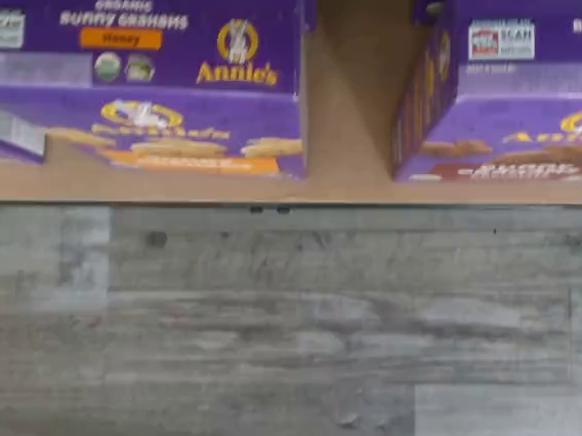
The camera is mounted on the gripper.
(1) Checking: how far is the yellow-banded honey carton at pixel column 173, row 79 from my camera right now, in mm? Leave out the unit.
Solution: 244
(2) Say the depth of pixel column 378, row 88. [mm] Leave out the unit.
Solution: 444
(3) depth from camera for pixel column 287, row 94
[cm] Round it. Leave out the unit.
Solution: 24
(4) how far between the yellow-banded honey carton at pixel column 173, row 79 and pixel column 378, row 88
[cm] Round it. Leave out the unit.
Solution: 23
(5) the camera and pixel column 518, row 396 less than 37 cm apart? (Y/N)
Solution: N
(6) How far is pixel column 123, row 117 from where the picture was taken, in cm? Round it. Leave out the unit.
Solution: 28
